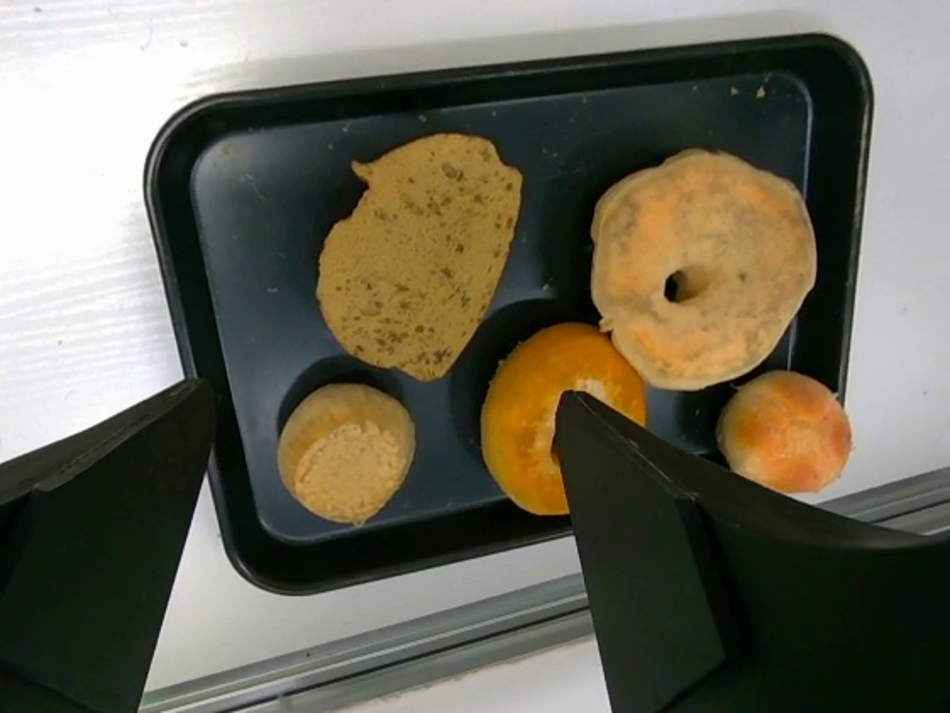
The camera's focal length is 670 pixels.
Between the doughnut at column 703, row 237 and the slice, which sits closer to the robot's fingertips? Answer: The slice
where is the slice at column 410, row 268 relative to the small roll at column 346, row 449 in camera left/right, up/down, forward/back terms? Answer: Right by 2.9 cm, up by 8.1 cm, back by 0.5 cm
